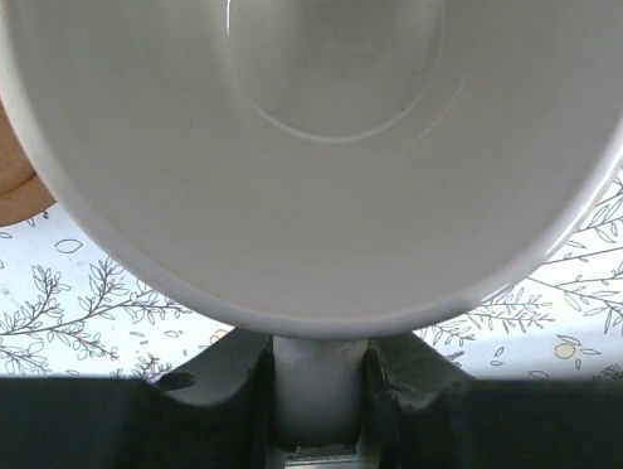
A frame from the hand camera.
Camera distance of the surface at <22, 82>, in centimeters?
That's 6.8 centimeters.
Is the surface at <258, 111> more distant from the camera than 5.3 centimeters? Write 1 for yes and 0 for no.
1
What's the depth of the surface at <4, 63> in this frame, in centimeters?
6.7 centimeters, roughly.
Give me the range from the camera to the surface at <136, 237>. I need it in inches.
2.9 inches or so.
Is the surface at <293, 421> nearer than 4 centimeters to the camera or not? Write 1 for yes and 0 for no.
0
